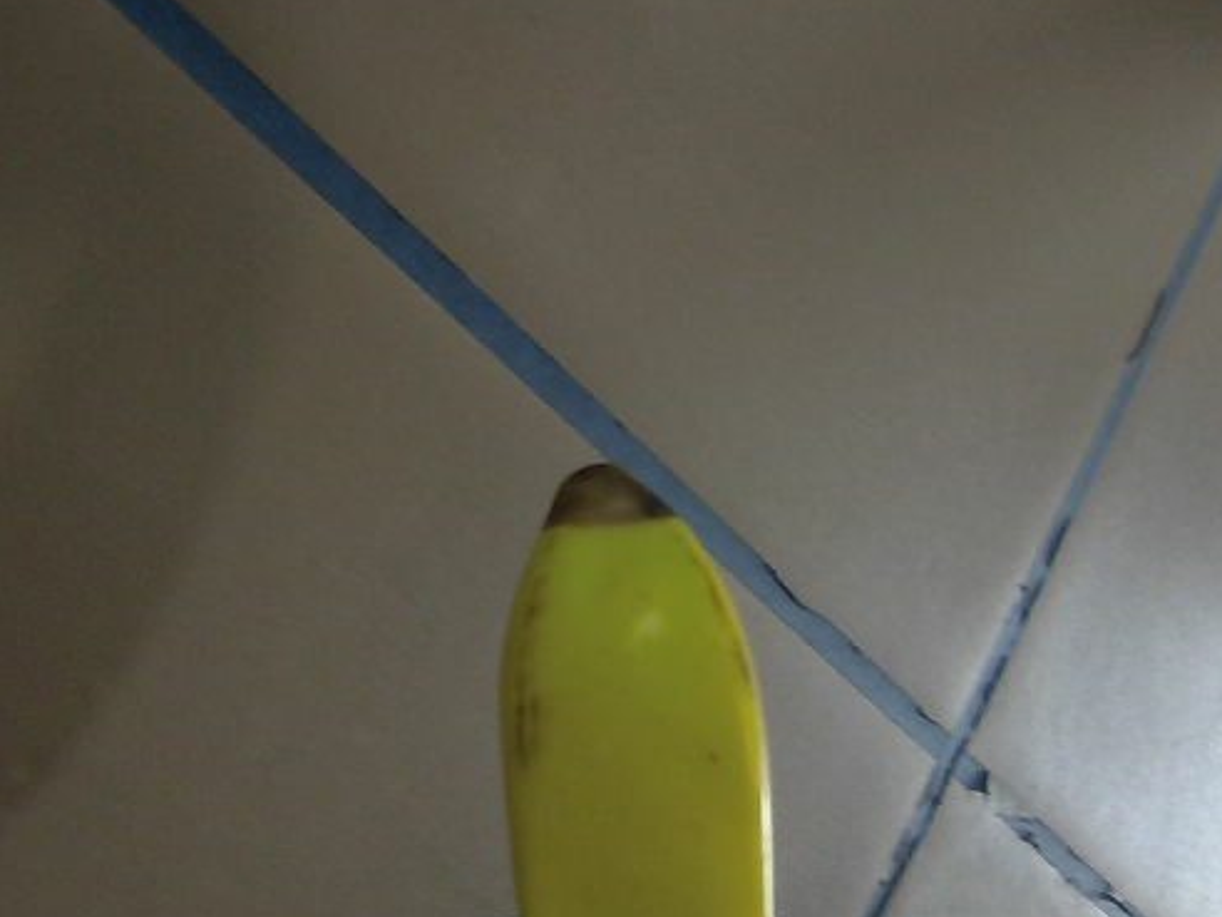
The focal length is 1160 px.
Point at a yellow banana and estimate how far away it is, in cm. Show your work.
Position in the image: (629, 692)
Edges: (503, 725), (758, 710)
Span in the image = sqrt((758 - 503)^2 + (725 - 710)^2) = 255 px
Physical span: about 2.9 cm
Distance from the camera = focal length * physical span / span in the image = 1160 * 2.9 / 255 = 13.2 cm
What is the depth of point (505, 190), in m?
0.279
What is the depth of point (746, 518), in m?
0.331
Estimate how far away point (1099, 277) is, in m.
0.415
